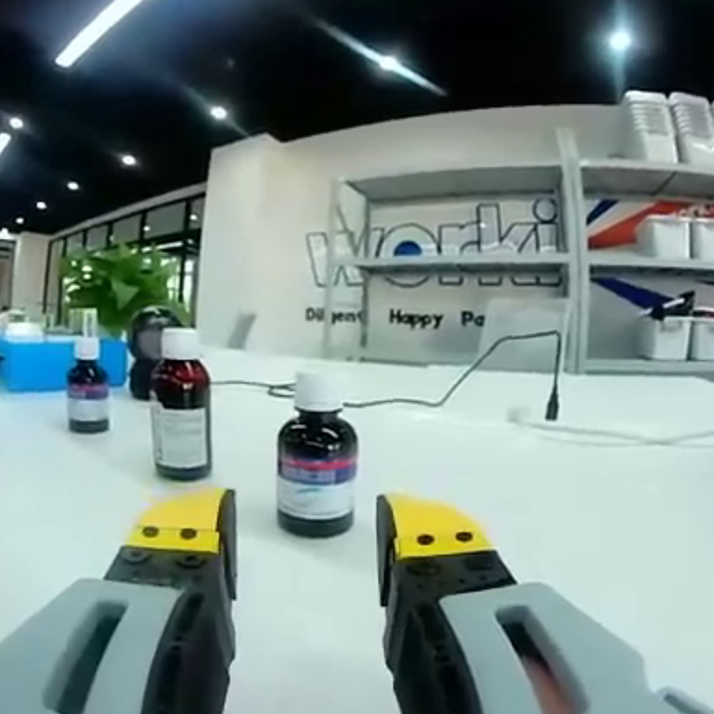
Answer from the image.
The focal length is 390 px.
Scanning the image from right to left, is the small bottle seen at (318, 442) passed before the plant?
yes
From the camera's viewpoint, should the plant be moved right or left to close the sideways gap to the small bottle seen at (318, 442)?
right
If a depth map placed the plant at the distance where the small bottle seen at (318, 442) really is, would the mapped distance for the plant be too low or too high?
too low
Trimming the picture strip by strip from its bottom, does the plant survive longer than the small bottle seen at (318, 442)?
yes
